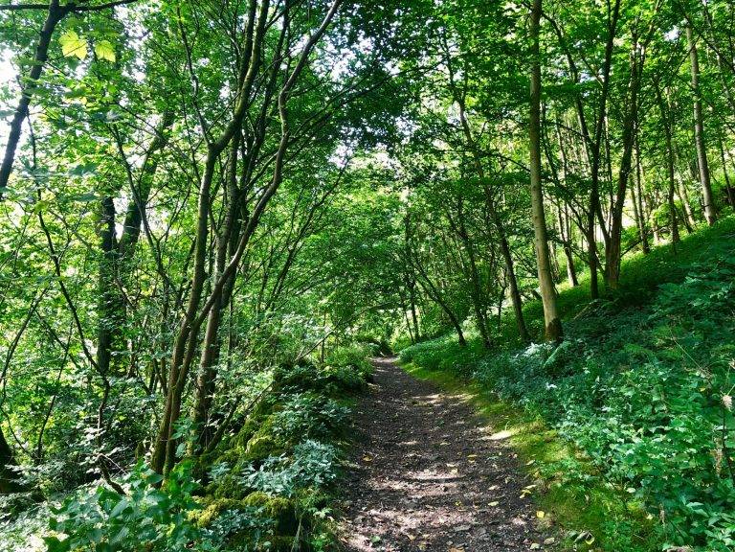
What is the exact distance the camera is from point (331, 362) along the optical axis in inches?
640

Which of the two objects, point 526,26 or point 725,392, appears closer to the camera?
point 725,392

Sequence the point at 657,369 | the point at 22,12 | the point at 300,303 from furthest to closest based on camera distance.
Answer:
the point at 300,303 → the point at 22,12 → the point at 657,369

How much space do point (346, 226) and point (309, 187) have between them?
2.79m

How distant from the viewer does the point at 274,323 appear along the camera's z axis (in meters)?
6.70

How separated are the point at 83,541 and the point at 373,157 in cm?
1003

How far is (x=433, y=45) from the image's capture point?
5.85 meters

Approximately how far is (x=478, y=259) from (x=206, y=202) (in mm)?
15720

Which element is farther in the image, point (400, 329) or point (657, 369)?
point (400, 329)

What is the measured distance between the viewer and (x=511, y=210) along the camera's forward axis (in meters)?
12.4

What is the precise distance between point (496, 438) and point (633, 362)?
2501 millimetres

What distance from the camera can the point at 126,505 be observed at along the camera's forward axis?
2.37 metres

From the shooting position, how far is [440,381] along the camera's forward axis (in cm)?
1362

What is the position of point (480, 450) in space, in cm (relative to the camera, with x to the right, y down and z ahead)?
(186, 287, 664)

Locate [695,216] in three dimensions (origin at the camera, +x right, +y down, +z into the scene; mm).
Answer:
(13654, -2492, 16859)

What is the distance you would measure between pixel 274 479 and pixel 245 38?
16.0ft

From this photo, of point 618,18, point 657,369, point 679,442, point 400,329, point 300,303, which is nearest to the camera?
point 679,442

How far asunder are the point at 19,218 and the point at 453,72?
32.8ft

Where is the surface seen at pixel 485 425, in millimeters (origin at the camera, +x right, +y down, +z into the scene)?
(2276, 2865, 7793)

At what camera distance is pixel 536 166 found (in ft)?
26.8

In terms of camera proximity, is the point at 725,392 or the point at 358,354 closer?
the point at 725,392

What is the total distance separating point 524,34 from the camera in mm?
7547

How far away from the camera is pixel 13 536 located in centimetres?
500
